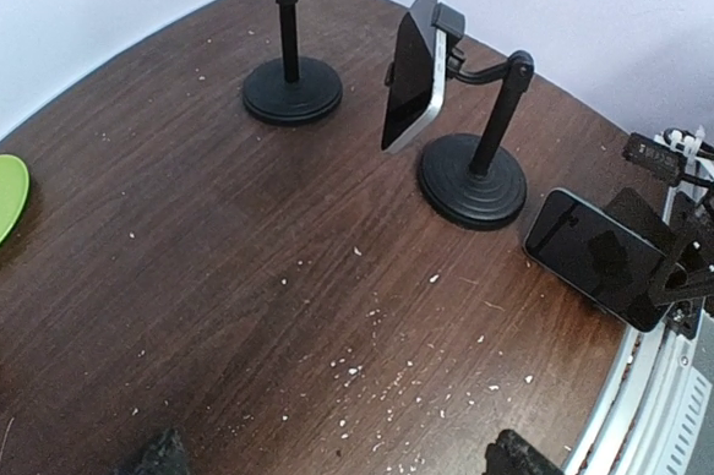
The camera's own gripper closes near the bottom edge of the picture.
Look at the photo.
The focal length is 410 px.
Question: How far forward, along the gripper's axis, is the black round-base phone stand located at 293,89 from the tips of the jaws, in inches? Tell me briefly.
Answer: 15.4 inches ahead.

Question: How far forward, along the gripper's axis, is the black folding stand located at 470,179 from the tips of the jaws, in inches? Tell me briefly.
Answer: 11.9 inches ahead.

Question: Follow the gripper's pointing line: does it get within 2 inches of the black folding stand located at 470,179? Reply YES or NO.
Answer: NO.

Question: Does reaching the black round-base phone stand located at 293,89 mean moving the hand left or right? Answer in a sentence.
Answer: I'd say left.

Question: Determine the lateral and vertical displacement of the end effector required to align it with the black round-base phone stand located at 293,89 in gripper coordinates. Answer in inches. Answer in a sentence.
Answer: The gripper should go 1.9 inches left and 2.5 inches up.

